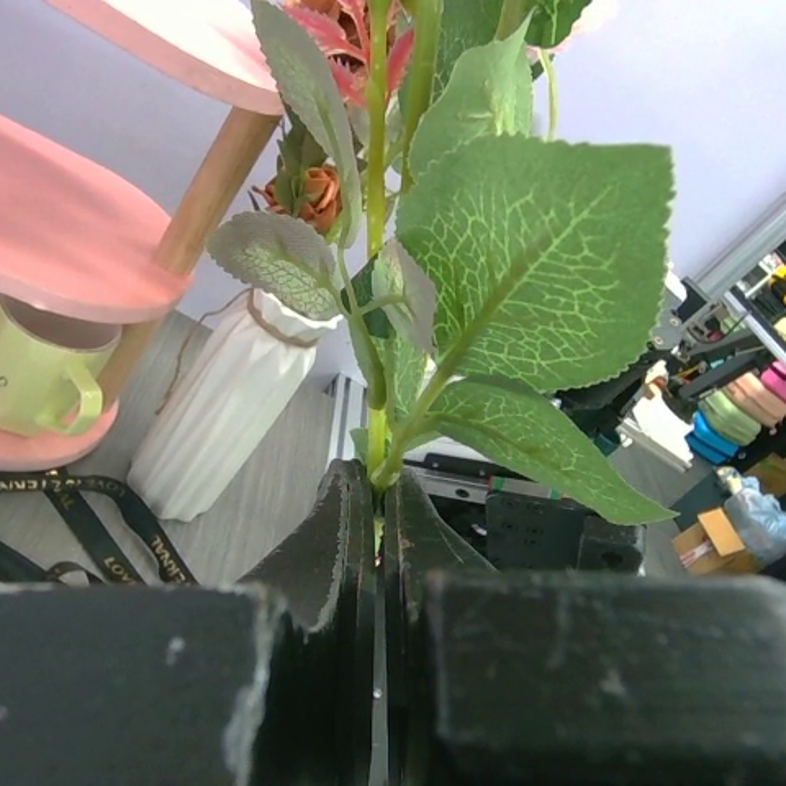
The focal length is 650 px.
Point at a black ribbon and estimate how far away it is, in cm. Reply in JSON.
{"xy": [59, 487], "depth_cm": 51.1}
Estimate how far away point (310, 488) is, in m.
0.70
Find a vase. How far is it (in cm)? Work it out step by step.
Location: (256, 359)
Opposite edges: (187, 375), (268, 429)
Apparent span = √((268 − 187)² + (429 − 375)²) = 97 px
Physical span ≈ 7.4 cm
Depth = focal length × physical span ÷ apparent span = 650 × 7.4 ÷ 97 = 49.6 cm
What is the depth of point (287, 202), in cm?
37.4
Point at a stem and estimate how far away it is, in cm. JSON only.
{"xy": [424, 45], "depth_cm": 11.5}
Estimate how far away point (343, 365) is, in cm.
89.1
